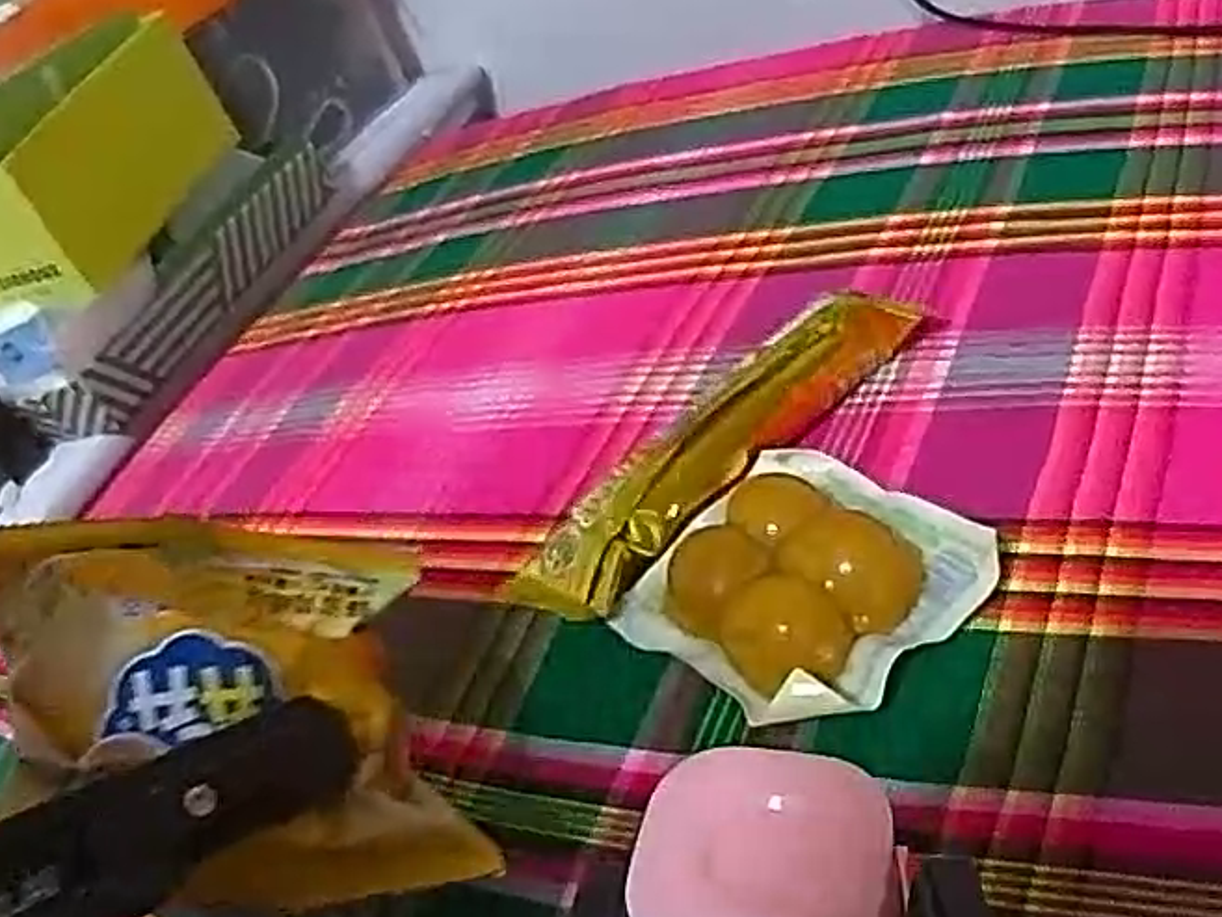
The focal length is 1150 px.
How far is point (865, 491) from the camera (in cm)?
26.0
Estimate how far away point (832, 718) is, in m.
0.232
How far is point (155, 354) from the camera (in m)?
0.532
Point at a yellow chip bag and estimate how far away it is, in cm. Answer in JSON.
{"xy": [138, 631], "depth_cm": 18.9}
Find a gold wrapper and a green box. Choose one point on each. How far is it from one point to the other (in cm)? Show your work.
Gold wrapper: at (635, 514), depth: about 26.8 cm
Green box: at (34, 186), depth: about 45.1 cm
Offset across the image: about 37.7 cm
Depth offset = 45.1 - 26.8 = 18.3 cm
Straight-line distance = sqrt(offset across the image^2 + depth offset^2) = sqrt(37.7^2 + 18.3^2) = 41.9 cm
